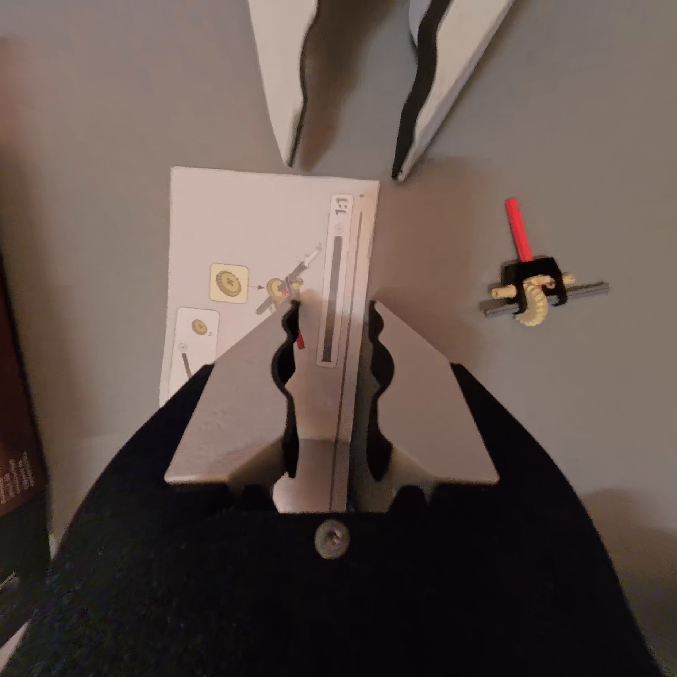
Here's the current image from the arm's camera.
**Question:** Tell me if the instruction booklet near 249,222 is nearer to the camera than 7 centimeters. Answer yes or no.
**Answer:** No

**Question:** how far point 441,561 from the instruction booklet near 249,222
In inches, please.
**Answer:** 6.0 inches

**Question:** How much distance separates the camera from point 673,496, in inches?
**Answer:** 6.3 inches

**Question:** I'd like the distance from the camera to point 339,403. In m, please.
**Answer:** 0.160 meters

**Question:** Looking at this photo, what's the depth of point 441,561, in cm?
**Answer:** 4.8 centimeters

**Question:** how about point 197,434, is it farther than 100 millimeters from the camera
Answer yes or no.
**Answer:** No

